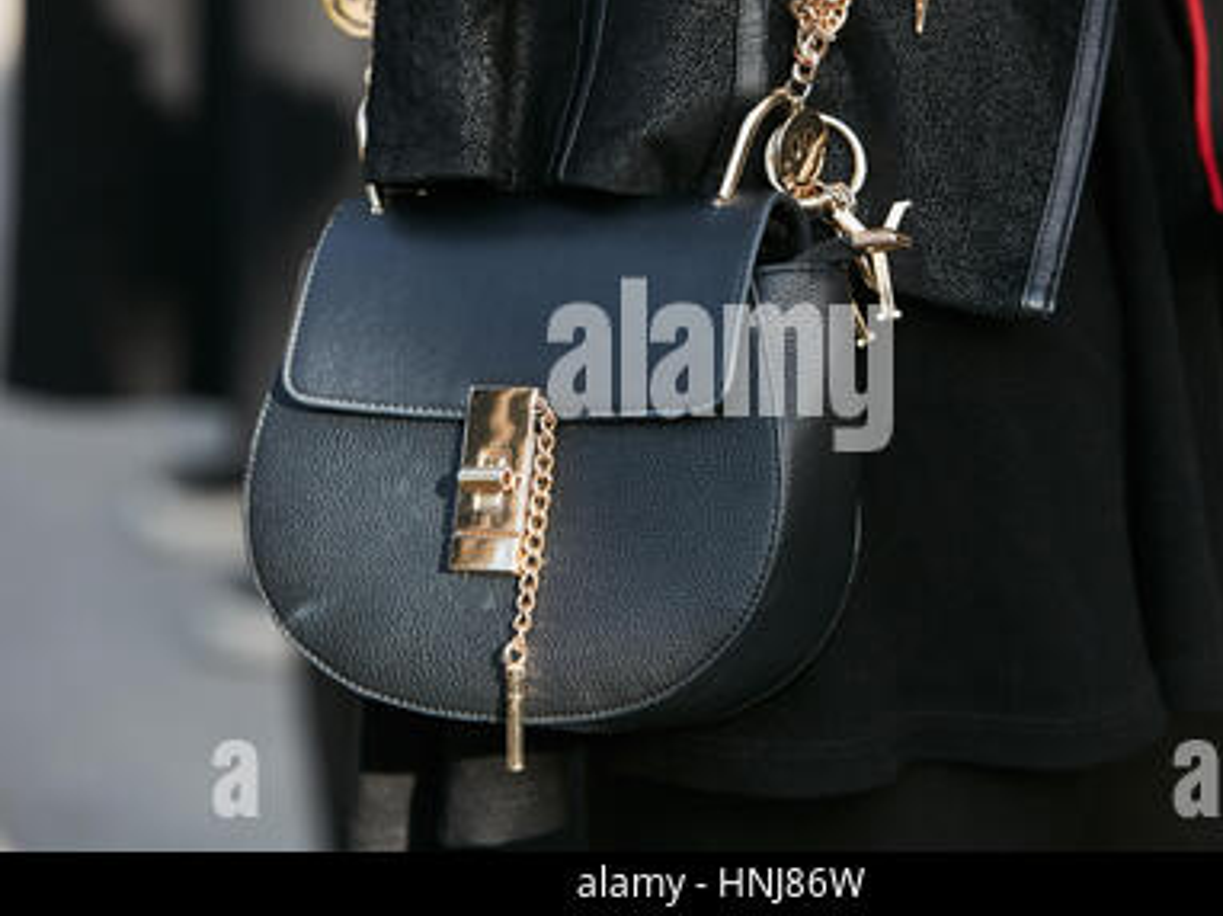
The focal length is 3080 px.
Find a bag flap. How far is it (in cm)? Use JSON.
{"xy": [507, 293], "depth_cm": 121.2}
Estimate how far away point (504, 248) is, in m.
1.222
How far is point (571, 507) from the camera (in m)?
1.201
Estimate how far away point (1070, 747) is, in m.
1.277
